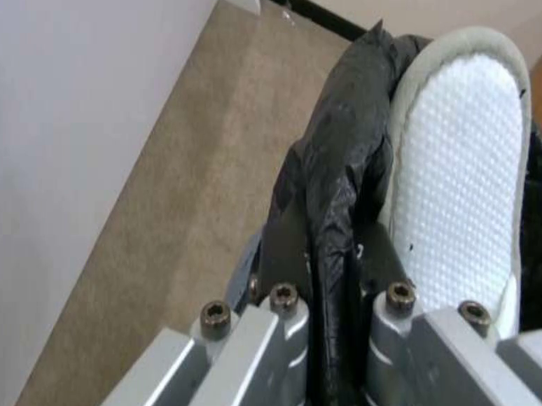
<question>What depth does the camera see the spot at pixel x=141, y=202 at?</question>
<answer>Roughly 27.0 inches from the viewpoint.</answer>
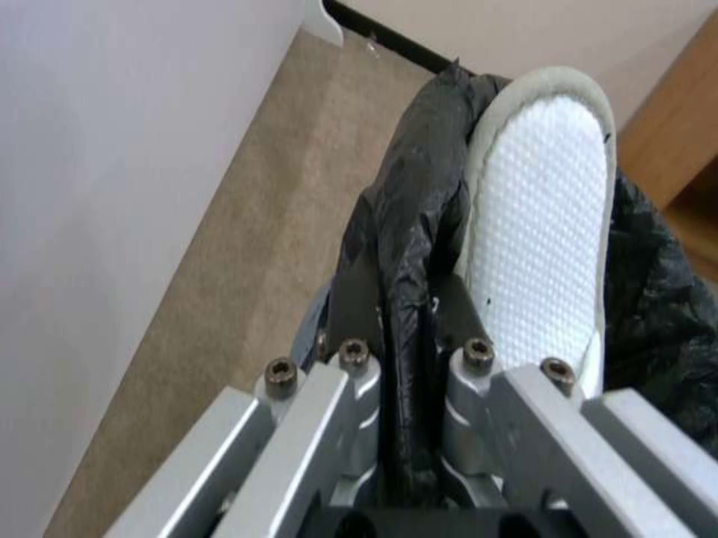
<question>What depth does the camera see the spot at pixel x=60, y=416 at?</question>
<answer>Roughly 15.6 inches from the viewpoint.</answer>
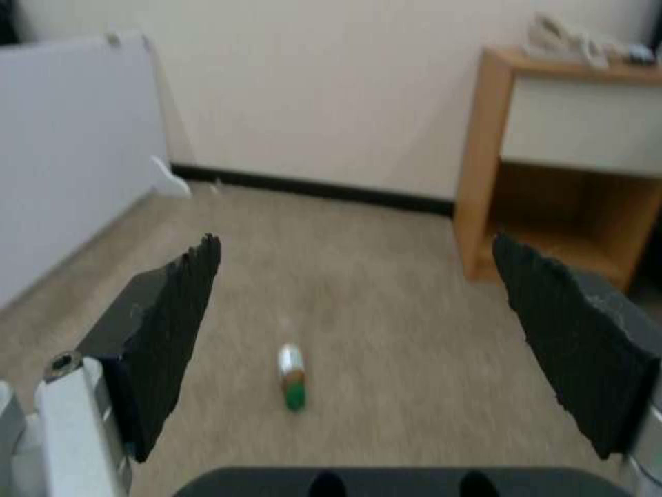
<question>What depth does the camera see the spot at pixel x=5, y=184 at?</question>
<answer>Roughly 29.9 inches from the viewpoint.</answer>
